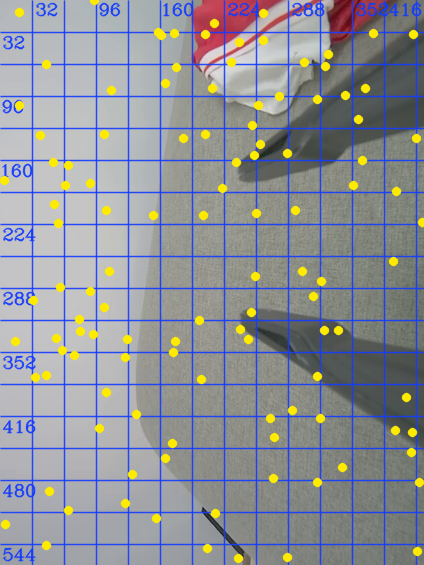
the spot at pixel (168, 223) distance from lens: 16.6 in
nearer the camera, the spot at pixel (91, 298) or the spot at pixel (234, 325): the spot at pixel (234, 325)
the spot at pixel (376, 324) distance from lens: 8.7 in
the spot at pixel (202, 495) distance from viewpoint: 14.8 in
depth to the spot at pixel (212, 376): 13.6 in
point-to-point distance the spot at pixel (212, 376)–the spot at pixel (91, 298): 12.3 in
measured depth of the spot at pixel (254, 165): 3.6 in
